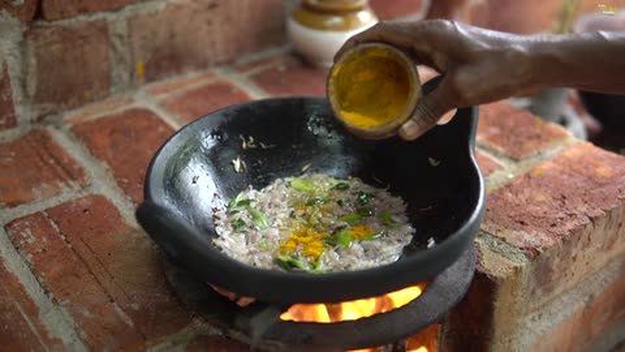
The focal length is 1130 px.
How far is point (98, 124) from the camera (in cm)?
110.2
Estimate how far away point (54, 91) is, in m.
1.102
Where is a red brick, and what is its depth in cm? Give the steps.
Location: (121, 264)
Edges: (70, 202), (176, 330)
Size in the image = sqrt((176 - 70)**2 + (330 - 202)**2) = 166 px
Actual size ~ 13.5 cm
Distance from the camera = focal length * actual size / size in the image = 1130 * 13.5 / 166 = 91.9 cm
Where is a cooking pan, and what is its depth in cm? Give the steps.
Location: (298, 151)
Edges: (145, 190), (483, 196)
Size in the image = sqrt((483 - 145)**2 + (196 - 190)**2) = 338 px
Actual size ~ 28.1 cm
Distance from the camera = focal length * actual size / size in the image = 1130 * 28.1 / 338 = 93.9 cm
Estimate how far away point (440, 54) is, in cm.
84.6
